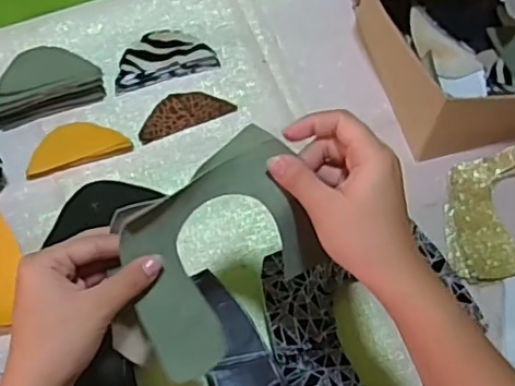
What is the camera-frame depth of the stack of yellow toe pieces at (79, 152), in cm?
66.2
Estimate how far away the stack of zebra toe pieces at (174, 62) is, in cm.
69.2
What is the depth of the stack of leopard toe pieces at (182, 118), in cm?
68.5
